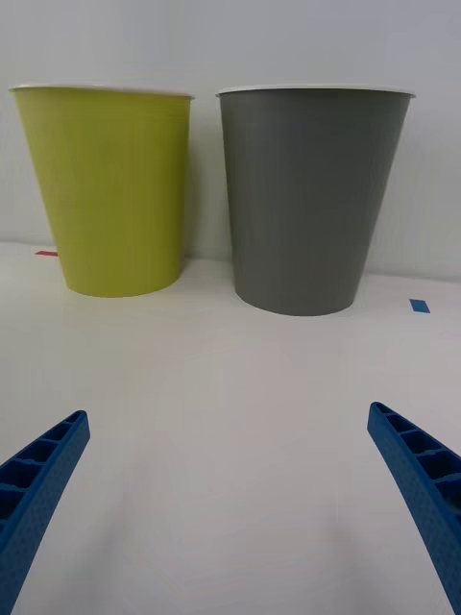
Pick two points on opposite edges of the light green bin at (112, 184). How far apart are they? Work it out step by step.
Physical span ≈ 23.1 cm
Opposite edges: (89, 294), (102, 87)
Span in the image = √((102 − 89)² + (294 − 87)²) = 207 px
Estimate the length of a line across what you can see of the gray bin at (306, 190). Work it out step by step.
Physical span ≈ 23.0 cm
Opposite edges: (315, 87), (318, 314)
Span in the image = √((318 − 315)² + (314 − 87)²) = 227 px
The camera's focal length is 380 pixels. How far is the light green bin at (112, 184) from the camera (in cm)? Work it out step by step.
Distance = focal length × physical span ÷ span in the image = 380 × 23.1 ÷ 207 = 42.4 cm
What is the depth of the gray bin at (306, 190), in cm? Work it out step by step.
Distance = focal length × physical span ÷ span in the image = 380 × 23.0 ÷ 227 = 38.5 cm
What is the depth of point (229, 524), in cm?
20.5
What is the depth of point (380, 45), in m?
0.441
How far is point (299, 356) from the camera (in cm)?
35.9
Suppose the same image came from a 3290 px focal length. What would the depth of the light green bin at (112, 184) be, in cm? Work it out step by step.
Distance = focal length × physical span ÷ span in the image = 3290 × 23.1 ÷ 207 = 367.1 cm
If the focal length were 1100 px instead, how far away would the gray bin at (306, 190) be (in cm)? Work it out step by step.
Distance = focal length × physical span ÷ span in the image = 1100 × 23.0 ÷ 227 = 111.5 cm
